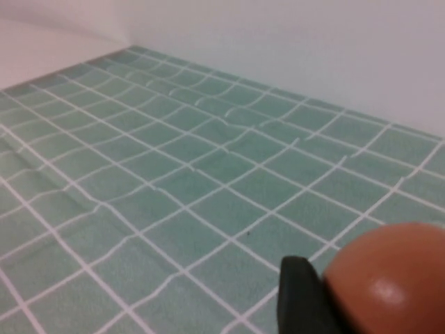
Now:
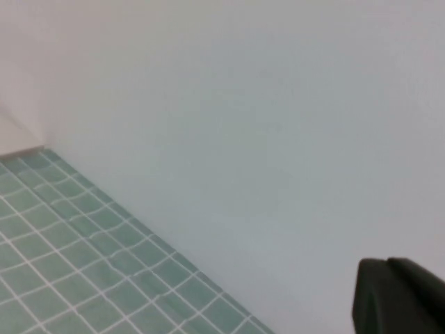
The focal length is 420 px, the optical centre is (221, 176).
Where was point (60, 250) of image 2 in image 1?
[162, 119]
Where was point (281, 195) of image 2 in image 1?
out of view
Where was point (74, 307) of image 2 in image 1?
[189, 164]
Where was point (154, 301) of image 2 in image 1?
[293, 145]
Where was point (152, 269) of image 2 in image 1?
[282, 119]
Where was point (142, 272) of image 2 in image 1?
[269, 122]
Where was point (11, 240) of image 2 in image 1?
[104, 119]
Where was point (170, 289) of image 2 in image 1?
[312, 133]
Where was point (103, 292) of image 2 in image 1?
[223, 146]
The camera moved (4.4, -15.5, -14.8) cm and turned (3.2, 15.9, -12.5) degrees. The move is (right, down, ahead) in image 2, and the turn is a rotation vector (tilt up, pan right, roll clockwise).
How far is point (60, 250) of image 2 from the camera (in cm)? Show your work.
Match in image 1: (162, 119)
Lens distortion: small
Without the rotation = (162, 119) rotated by (-3.2, -15.9, 12.5) degrees = (50, 114)
Disparity in y = 114 - 250 = -136 px
Pixels from centre = 114 - 176 = -62 px
Depth = (focal length * move down - pixels from centre * move ahead) / disparity = (420 * (-15.5) - (-62) * (-14.8)) / (-136) = (-6510 - 917.6) / (-136) = -7427.6 / (-136) = 54.6 cm
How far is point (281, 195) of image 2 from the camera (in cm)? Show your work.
Match in image 1: out of view, so can't triangulate
Depth ≈ 44.7 cm
